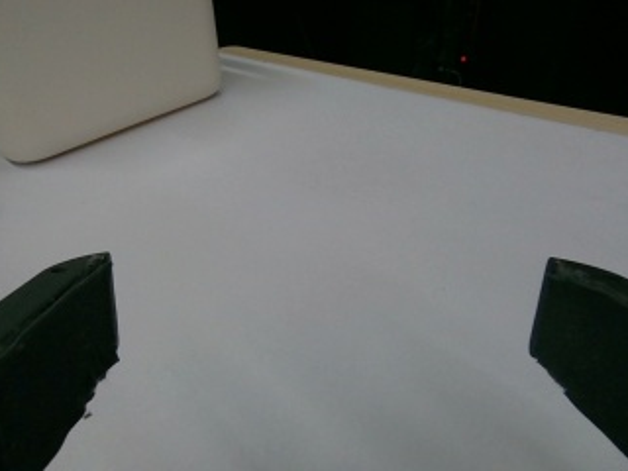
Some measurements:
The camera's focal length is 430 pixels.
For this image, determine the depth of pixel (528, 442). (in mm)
161 millimetres
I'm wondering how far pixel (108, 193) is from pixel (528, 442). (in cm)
31 centimetres
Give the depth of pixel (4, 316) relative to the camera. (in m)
0.06 metres
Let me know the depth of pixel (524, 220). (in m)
0.26 metres
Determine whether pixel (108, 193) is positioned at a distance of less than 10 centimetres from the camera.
nope
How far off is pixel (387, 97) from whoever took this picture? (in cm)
44 centimetres
